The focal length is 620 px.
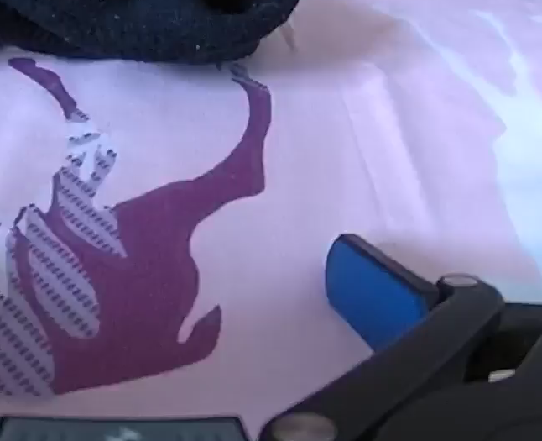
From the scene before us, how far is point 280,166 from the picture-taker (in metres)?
0.186

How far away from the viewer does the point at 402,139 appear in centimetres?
20.6

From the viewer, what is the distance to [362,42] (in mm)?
245

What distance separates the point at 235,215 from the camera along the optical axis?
0.170m

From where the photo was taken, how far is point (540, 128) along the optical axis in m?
0.222

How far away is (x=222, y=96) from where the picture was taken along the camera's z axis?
0.202 metres

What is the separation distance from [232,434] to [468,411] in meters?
0.026

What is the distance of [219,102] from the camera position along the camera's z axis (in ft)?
0.655

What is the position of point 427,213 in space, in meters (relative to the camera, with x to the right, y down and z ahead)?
(0.046, -0.001, 0.184)

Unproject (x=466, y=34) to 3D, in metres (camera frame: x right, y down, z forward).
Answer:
(0.088, -0.077, 0.262)

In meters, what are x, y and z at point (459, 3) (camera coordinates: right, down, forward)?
(0.094, -0.098, 0.283)

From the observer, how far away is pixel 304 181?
0.604 feet

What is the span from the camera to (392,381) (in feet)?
0.246
